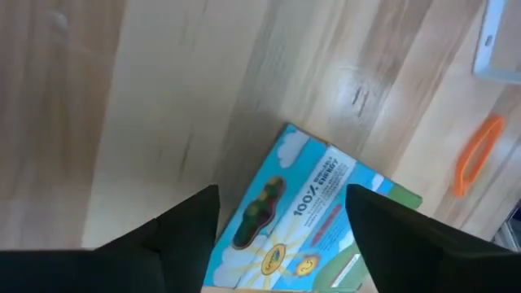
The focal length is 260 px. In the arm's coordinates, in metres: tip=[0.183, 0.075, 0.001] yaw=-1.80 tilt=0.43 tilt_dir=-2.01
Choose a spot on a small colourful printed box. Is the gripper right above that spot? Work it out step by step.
Small colourful printed box: pixel (294, 202)
Where the gripper would land: (269, 176)
Offset right in the image ≈ 0.014 m
Offset up in the image ≈ -0.019 m
Image right, in the arm's axes = (cos(yaw), sin(yaw)) = (cos(-1.80), sin(-1.80)) = (-0.227, -0.974)
Image up, in the arm's axes = (-sin(yaw), cos(yaw)) = (0.974, -0.227)
Move = offset right × image right + offset up × image up = 0.014 × (-0.227, -0.974) + (-0.019) × (0.974, -0.227) = (-0.022, -0.009) m
Goal = tip + move = (0.183, 0.075) + (-0.022, -0.009) = (0.161, 0.066) m
Length of the move = √((-0.022)² + (-0.009)²) = 0.024 m
Lined up (within 0.02 m)? 0.024 ≥ 0.02, so no
